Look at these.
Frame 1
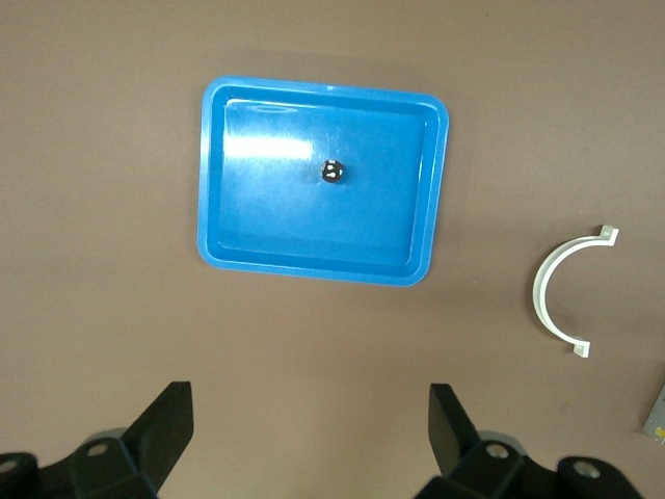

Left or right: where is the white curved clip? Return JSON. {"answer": "right"}
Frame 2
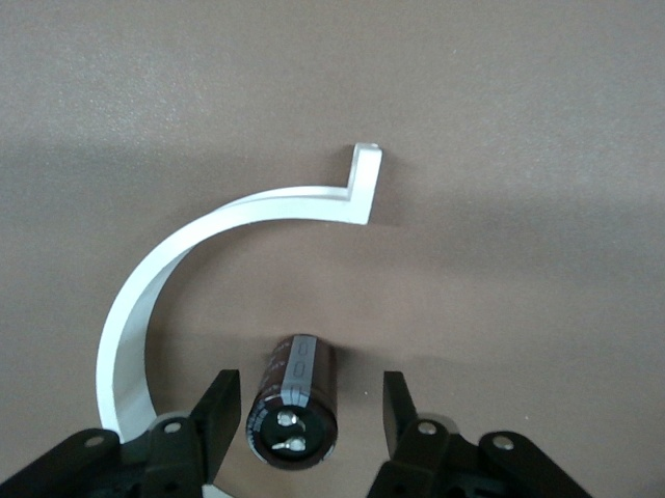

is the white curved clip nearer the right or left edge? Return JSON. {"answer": "left"}
